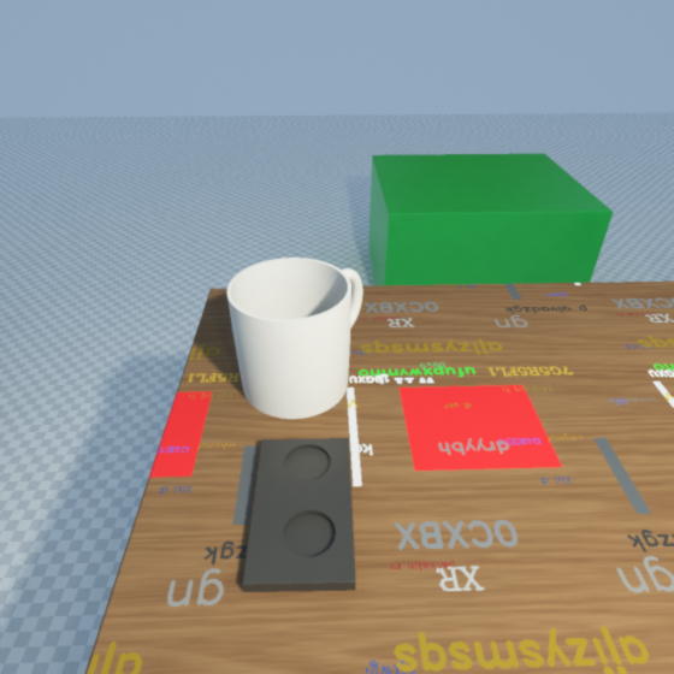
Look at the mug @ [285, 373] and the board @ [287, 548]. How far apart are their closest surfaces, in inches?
1.1 inches
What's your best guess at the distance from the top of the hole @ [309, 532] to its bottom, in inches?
0.2 inches
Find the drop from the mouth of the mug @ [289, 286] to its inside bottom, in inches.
3.4 inches
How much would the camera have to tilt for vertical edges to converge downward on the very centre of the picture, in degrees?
54°
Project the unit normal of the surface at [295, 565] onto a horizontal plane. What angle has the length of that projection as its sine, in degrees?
0°
